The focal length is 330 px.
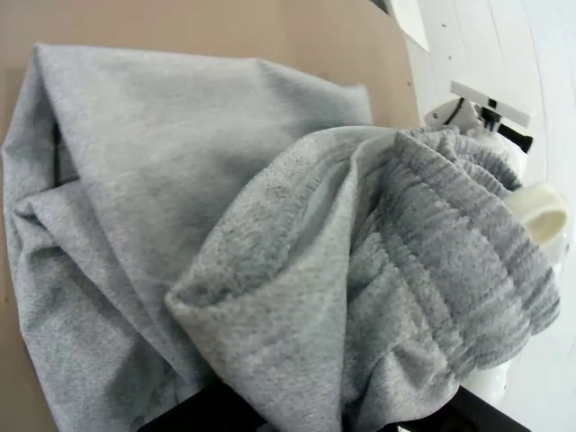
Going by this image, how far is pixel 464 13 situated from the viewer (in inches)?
45.79

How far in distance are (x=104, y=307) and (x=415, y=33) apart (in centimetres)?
100.7

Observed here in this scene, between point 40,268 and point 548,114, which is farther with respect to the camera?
point 548,114

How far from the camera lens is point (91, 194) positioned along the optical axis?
109 mm

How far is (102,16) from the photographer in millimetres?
109

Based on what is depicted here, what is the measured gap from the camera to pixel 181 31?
148 millimetres

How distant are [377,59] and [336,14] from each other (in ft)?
0.465

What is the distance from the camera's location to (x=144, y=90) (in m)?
0.132

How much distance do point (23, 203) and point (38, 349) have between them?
55mm

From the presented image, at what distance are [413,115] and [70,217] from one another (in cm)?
67.3

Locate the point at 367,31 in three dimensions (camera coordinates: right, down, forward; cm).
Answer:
(11.5, -27.1, 40.3)

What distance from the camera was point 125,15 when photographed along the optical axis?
0.390ft

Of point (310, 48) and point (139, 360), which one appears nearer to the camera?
point (139, 360)

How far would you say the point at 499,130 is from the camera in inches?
9.52

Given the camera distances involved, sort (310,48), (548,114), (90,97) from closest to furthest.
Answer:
1. (90,97)
2. (310,48)
3. (548,114)

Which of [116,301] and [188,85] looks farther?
[188,85]

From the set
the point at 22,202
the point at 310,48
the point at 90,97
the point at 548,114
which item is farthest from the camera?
the point at 548,114

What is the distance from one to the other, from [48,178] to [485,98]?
29.3 cm

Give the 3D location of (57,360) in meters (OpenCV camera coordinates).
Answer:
(-0.091, 0.055, 0.097)

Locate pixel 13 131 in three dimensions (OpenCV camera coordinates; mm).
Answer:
(-99, -32, 84)

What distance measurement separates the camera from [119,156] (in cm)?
12.0

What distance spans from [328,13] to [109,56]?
0.265 meters

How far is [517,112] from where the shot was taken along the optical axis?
0.204 m
